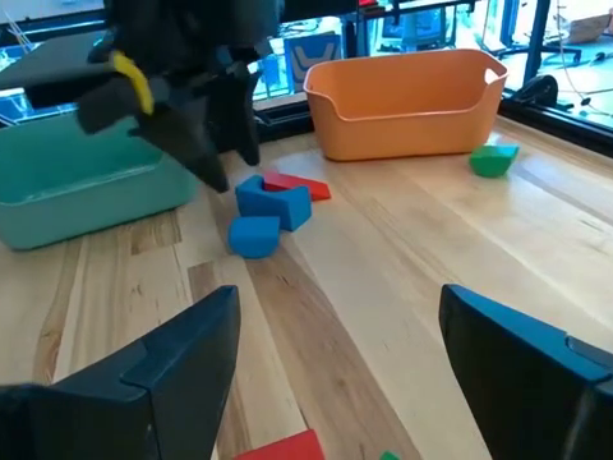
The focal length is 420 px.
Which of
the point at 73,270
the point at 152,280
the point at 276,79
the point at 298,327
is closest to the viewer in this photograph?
the point at 298,327

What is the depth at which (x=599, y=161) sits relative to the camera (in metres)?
0.395

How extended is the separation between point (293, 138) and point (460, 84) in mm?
220

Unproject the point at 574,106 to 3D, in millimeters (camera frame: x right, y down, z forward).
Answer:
(1715, -790, 2652)

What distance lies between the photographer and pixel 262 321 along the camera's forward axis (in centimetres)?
26.8

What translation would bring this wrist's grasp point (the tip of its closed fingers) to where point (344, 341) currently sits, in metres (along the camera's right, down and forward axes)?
(0.012, 0.048, 0.138)

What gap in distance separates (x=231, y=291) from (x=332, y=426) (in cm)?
13.3

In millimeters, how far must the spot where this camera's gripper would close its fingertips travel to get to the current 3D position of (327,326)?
155

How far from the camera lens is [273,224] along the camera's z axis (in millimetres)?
328

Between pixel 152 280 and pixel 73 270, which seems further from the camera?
pixel 73 270

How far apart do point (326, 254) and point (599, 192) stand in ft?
0.790

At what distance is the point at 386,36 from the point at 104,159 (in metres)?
3.131

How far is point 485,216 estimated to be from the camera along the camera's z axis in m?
0.339

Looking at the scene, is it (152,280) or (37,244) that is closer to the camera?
(152,280)

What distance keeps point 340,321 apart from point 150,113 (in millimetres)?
175

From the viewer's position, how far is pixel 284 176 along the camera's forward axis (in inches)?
15.43

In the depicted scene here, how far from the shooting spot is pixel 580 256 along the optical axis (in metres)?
0.286

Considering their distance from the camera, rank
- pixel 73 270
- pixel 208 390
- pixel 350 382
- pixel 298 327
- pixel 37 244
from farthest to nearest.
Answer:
pixel 37 244 > pixel 73 270 > pixel 298 327 > pixel 350 382 > pixel 208 390

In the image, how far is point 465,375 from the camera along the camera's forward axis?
0.092 m

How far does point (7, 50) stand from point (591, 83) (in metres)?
3.782

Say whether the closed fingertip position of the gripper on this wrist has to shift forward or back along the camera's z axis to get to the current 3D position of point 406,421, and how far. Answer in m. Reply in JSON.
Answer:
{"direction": "forward", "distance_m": 0.093}

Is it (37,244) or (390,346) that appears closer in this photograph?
(390,346)

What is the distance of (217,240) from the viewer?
0.353 metres

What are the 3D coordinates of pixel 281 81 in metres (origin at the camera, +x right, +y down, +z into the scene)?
(-0.201, -1.200, 3.357)

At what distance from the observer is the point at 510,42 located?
347.7cm

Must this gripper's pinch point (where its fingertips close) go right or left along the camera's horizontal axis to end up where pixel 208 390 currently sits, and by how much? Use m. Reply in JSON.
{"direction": "left", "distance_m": 0.030}

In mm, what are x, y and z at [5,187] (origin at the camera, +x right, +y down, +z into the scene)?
(-306, -43, 419)
